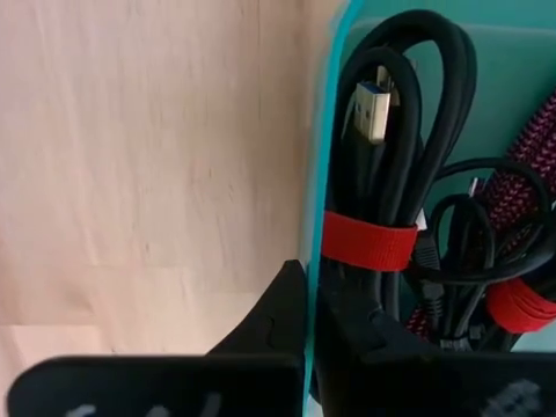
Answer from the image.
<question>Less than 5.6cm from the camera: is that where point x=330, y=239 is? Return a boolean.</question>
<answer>false</answer>
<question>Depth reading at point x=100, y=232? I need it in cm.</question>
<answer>15.0cm</answer>
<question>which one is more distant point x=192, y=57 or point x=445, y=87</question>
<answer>point x=192, y=57</answer>
